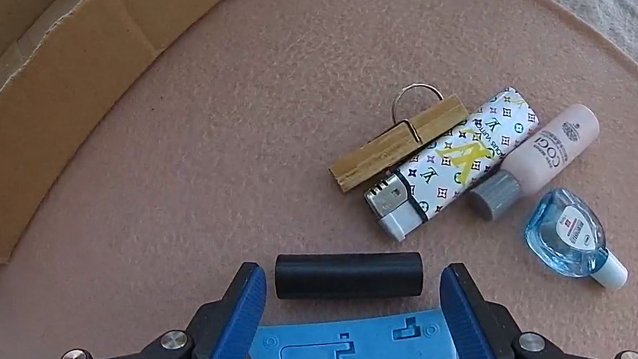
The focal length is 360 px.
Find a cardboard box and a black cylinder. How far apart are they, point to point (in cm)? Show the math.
Cardboard box: pixel (84, 5), depth ≈ 10.2 cm
Black cylinder: pixel (322, 275), depth ≈ 12.1 cm
Gap in the image plane ≈ 13.9 cm
Depth gap = 12.1 - 10.2 = 1.9 cm
Straight-line distance = √(gap in the image plane² + depth gap²) = √(13.9² + 1.9²) = 14.0 cm
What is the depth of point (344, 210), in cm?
14.2
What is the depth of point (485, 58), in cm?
16.6
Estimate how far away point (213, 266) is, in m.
0.135
